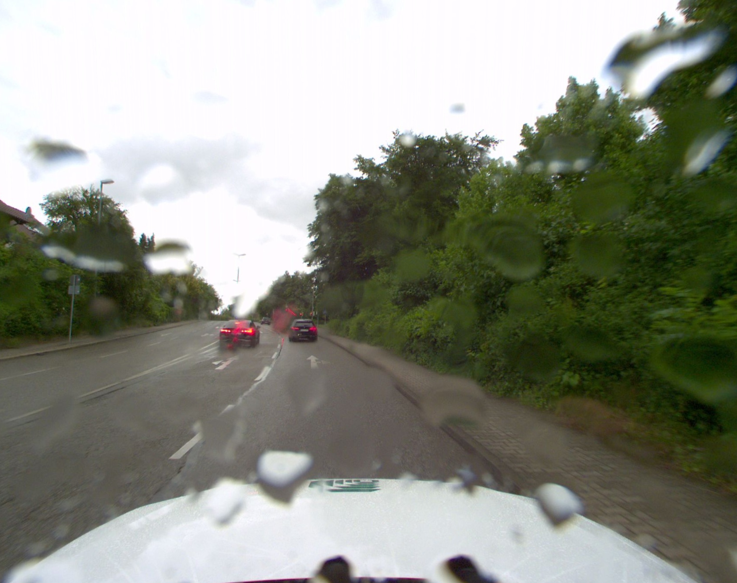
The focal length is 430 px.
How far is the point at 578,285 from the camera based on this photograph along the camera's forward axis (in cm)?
727

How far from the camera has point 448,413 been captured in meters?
6.40

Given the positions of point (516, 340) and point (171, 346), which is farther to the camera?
point (171, 346)

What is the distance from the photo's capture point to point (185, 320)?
75.7m

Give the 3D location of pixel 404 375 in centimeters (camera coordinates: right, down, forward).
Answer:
(84, 206, 1056)

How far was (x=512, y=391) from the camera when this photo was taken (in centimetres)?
789

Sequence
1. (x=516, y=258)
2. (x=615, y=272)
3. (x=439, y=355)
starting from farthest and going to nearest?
(x=439, y=355), (x=516, y=258), (x=615, y=272)

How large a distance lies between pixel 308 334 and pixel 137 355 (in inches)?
488

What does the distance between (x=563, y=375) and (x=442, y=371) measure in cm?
484

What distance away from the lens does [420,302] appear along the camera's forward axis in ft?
52.8

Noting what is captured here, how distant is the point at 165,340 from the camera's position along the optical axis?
86.5 feet

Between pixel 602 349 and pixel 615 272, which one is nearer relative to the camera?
pixel 602 349

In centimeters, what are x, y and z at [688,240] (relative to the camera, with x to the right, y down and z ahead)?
(420, -65, 604)

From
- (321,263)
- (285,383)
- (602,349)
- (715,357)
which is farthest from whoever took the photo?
(321,263)

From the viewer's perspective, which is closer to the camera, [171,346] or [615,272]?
[615,272]

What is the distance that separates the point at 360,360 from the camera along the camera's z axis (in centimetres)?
1524

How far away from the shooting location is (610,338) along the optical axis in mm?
5793

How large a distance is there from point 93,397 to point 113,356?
371 inches

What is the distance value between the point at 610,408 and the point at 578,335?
1351 mm

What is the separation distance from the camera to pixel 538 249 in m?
9.03

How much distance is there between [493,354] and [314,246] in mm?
37206

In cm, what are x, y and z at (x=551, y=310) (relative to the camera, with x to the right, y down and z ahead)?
(306, 34, 750)

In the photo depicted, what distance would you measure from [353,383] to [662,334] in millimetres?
6398
